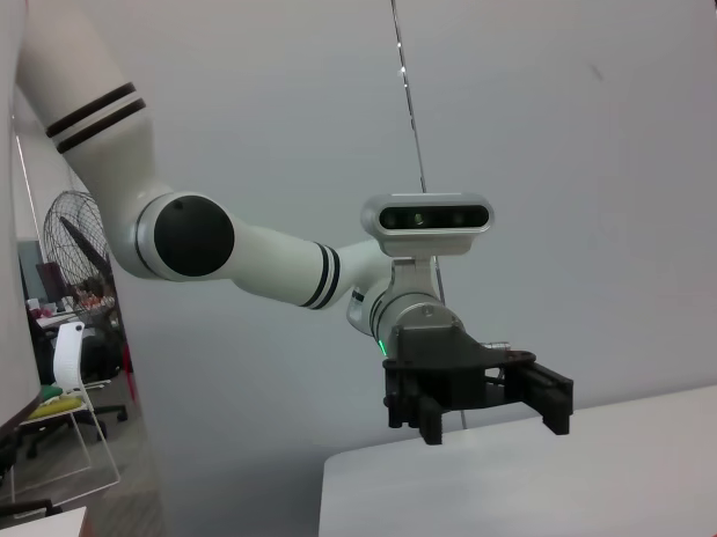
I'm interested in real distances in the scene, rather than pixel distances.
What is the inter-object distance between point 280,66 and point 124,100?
1.376ft

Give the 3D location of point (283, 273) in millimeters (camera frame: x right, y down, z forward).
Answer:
(-59, 4, 554)

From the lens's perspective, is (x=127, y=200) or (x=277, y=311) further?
(x=277, y=311)

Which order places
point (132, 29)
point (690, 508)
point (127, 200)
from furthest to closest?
point (132, 29), point (690, 508), point (127, 200)

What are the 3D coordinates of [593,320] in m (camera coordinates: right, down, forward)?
(0.309, 0.068, 0.921)

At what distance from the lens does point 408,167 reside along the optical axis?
2.914 ft

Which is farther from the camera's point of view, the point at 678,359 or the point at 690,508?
the point at 678,359

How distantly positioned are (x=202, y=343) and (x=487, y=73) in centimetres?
49.6

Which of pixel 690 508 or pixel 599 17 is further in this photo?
pixel 599 17

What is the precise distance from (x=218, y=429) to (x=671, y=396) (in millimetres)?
594

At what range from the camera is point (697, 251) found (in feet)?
2.996

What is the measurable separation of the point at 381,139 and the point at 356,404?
34.6 cm

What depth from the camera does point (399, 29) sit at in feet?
2.851

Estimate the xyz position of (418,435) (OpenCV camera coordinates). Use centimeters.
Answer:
(8.0, 22.1, 92.6)

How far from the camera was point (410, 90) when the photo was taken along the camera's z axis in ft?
2.880

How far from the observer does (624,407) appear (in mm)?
911

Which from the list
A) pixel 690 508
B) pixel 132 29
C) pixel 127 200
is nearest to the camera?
pixel 127 200

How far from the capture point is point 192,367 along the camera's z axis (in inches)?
35.62

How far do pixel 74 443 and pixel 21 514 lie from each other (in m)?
1.137

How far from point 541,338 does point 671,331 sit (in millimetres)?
170

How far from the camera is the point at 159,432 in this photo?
91.2cm

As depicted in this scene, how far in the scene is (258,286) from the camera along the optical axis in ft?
1.815

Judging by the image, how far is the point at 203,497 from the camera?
92.4cm
